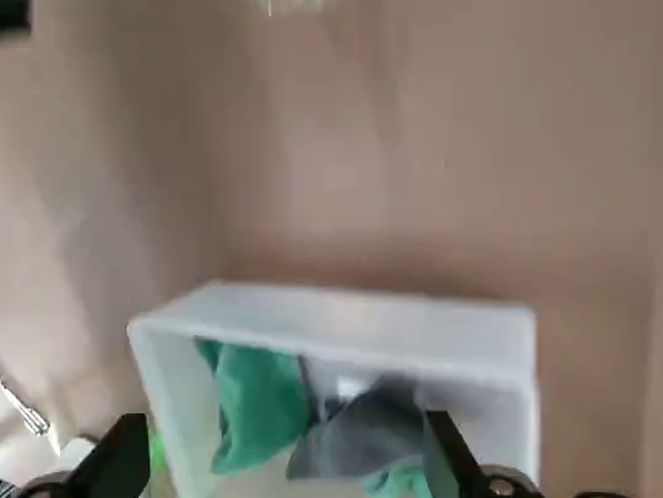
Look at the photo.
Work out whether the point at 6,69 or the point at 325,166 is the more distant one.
The more distant is the point at 6,69.
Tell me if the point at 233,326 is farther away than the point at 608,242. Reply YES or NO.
YES.
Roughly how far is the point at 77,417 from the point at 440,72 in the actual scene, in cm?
Roughly 74.4 cm.
